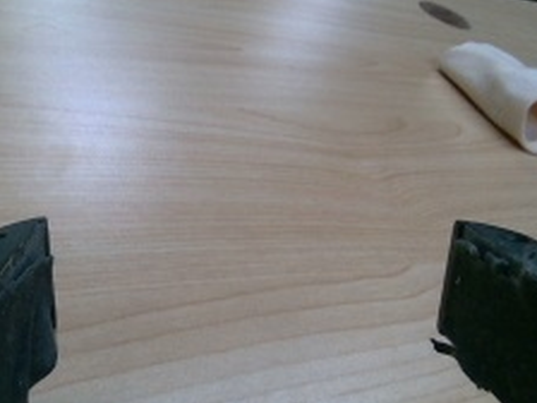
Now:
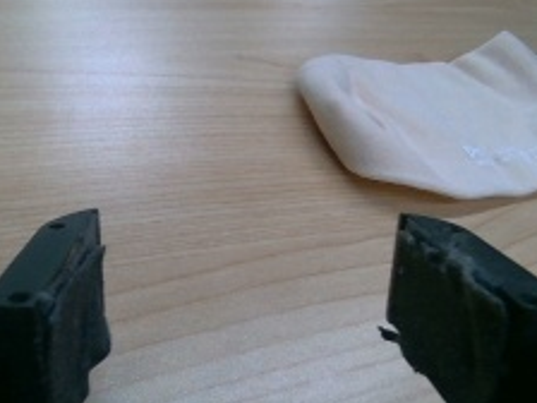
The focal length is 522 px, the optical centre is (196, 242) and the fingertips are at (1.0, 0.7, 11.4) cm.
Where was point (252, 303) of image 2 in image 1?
[257, 330]
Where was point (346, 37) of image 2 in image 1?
[336, 98]
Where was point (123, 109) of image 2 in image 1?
[138, 149]
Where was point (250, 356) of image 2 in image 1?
[255, 375]
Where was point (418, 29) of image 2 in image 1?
[397, 96]
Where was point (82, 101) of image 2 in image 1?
[101, 140]
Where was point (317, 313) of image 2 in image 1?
[316, 342]
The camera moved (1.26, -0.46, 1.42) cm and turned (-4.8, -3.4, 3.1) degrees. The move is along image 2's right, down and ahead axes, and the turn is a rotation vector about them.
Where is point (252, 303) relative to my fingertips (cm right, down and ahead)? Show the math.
In image 1: (257, 330)
Lens distortion: small
With the camera's turn undone = (257, 330) rotated by (4.8, 3.4, -3.1) degrees = (291, 282)
Shift in x = 291 − 252 = 39 px
Pixels from centre = 291 − 196 = 95 px
Depth = (focal length × move right − pixels from centre × move ahead) / shift = (522 × 1.26 − 95 × 1.42) / 39 = (657.72 − 134.9) / 39 = 522.82 / 39 = 13.4 cm
Right of the camera = (x − centre x) × depth / focal length = (252 − 196) × 13.4 / 522 = 1.4 cm
Down from the camera = (y − centre y) × depth / focal length = (303 − 242) × 13.4 / 522 = 1.6 cm
Offset = (right, down, depth) − fingertips = (1.4, 1.6, 13.4) − (1.0, 0.7, 11.4) = (0.4, 0.9, 2.0) cm
Between the fingers? no
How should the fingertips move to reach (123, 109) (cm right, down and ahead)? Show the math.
In image 1: (138, 149)
Lens distortion: small
With the camera's turn undone = (138, 149) rotated by (4.8, 3.4, -3.1) degrees = (162, 106)
Shift in x = 162 − 123 = 39 px
Pixels from centre = 162 − 196 = -34 px
Depth = (focal length × move right − pixels from centre × move ahead) / shift = (522 × 1.26 − (-34) × 1.42) / 39 = (657.72 − (-48.28)) / 39 = 706 / 39 = 18.1 cm
Right of the camera = (x − centre x) × depth / focal length = (123 − 196) × 18.1 / 522 = -2.5 cm
Down from the camera = (y − centre y) × depth / focal length = (109 − 242) × 18.1 / 522 = -4.6 cm
Offset = (right, down, depth) − fingertips = (-2.5, -4.6, 18.1) − (1.0, 0.7, 11.4) = (-3.5, -5.3, 6.7) cm
Between the fingers? no
